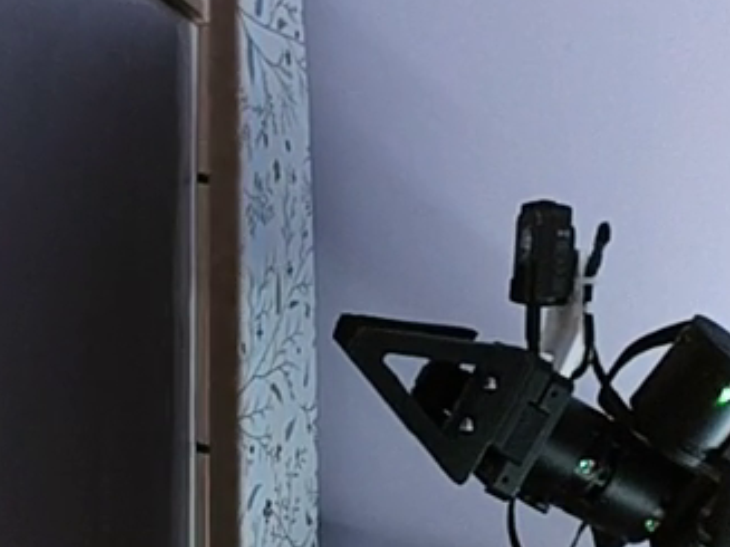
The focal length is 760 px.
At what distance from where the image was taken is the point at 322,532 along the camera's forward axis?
2.400 feet

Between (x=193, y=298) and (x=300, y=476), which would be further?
(x=300, y=476)

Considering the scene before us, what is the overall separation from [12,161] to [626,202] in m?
0.572

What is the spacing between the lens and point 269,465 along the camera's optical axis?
530mm

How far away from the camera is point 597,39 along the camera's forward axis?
0.663m

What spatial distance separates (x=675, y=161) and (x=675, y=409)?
0.356 metres

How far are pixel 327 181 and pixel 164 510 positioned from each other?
42.5cm

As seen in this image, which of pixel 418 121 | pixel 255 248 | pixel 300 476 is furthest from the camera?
pixel 418 121

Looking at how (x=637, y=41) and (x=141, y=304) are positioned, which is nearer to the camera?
(x=141, y=304)

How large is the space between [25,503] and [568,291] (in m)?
0.276

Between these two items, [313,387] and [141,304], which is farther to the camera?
[313,387]

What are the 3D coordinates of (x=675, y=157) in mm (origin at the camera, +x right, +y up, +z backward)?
(288, 102, -661)

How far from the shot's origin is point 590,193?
0.676 meters

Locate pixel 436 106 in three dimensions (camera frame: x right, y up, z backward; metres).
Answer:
(0.068, 0.152, -0.689)

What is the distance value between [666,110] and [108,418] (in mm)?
573

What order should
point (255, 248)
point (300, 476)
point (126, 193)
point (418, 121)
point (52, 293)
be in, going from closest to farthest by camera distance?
point (52, 293), point (126, 193), point (255, 248), point (300, 476), point (418, 121)

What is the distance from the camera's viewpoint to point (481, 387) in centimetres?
34.0

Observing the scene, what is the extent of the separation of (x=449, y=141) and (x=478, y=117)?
35mm

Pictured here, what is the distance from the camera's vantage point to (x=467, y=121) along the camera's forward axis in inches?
26.99

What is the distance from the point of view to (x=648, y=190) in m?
0.666

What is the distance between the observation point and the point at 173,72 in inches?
13.34

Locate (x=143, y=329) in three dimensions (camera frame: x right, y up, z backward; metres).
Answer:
(-0.093, -0.024, -0.312)

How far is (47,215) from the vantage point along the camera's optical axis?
0.239m
